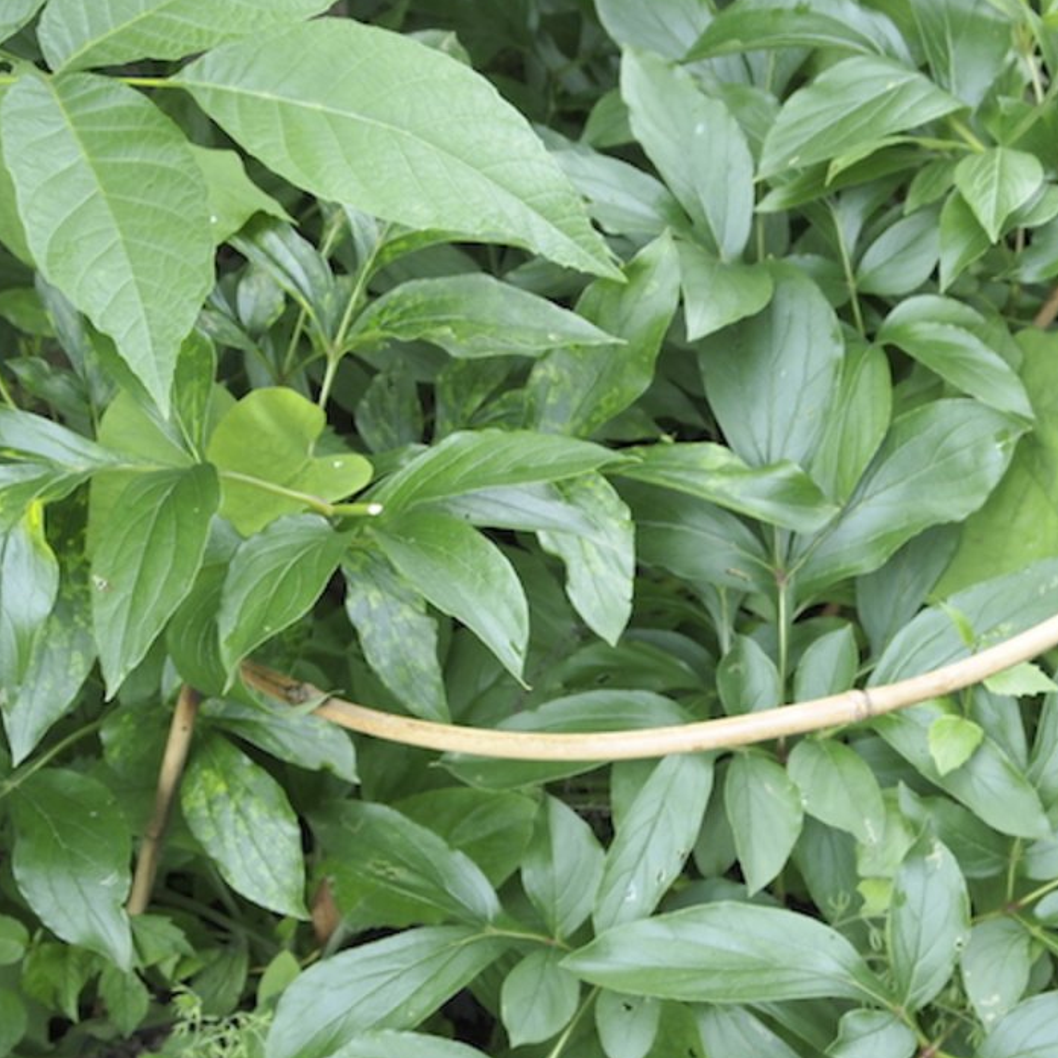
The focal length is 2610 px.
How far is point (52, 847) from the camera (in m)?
0.97
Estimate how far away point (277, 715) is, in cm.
98.9
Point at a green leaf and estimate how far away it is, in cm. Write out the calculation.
Pixel: (395, 137)
Opposite edges: (209, 52), (613, 265)
Span in pixels = √((613 - 209)² + (265 - 52)²) = 457 px
True span ≈ 13.5 cm
Depth = focal length × true span / span in pixels = 2610 × 13.5 / 457 = 77.1 cm
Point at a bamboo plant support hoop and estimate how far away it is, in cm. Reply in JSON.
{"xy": [856, 698], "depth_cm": 98.4}
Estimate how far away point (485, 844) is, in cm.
103.7
